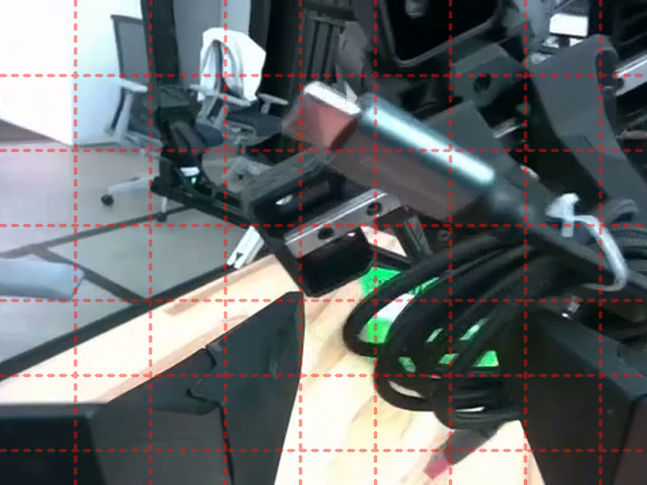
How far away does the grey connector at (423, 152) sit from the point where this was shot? It's about 7.9 cm away.
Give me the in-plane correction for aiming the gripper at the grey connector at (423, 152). Roughly 0.0 cm to the right and 4.2 cm up.
